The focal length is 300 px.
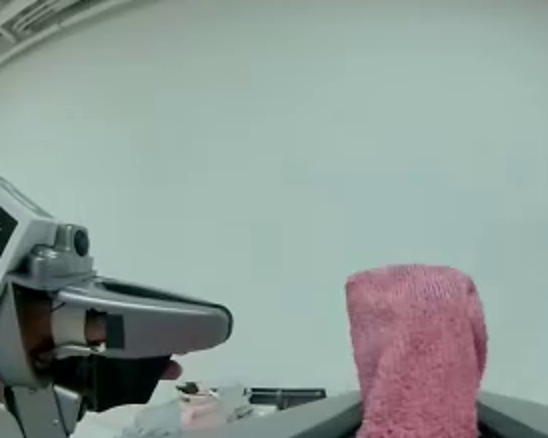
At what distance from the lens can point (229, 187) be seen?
4.072 feet

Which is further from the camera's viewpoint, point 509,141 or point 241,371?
point 241,371

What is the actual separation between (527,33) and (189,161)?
5.053 ft

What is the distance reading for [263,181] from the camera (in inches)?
47.05

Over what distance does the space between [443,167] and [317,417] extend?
1.09 m

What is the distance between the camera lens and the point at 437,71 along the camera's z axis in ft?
3.32

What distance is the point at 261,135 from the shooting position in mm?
1222

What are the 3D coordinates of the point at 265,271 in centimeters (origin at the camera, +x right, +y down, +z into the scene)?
(-3.7, 18.8, 115.3)

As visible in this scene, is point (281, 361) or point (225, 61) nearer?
point (281, 361)

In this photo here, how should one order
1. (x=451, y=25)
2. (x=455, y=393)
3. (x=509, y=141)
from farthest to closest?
1. (x=451, y=25)
2. (x=509, y=141)
3. (x=455, y=393)

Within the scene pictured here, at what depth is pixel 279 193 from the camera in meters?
1.17

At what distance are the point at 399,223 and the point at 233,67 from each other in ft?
3.14

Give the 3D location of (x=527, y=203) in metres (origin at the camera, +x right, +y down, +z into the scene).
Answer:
(0.891, -0.077, 0.830)

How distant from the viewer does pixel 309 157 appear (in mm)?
1144

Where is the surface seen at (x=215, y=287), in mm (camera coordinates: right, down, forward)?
(-231, 253, 1218)

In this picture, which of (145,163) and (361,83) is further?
(145,163)

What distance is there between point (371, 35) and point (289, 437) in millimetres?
1381

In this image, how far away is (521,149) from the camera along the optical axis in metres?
0.86

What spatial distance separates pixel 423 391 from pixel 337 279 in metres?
1.02

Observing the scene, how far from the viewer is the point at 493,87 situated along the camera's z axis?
3.030ft

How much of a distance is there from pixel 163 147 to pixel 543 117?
1577 millimetres

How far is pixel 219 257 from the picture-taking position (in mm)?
1224

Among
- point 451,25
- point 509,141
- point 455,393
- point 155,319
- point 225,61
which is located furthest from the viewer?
point 225,61
